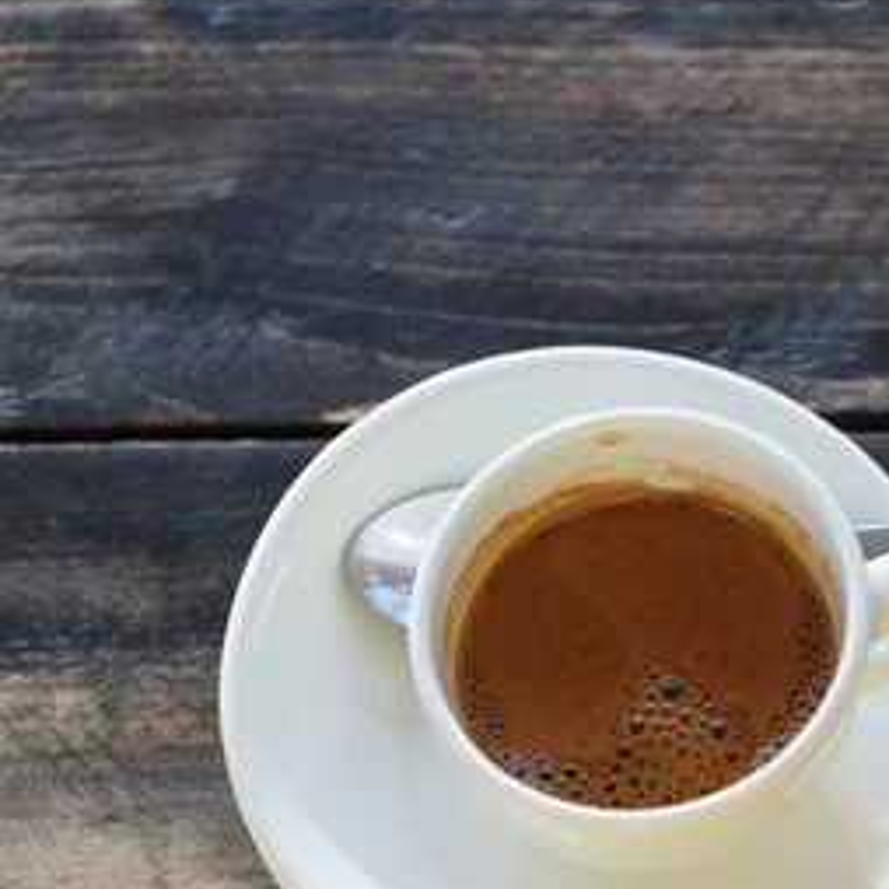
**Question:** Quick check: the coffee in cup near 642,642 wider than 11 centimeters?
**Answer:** Nope

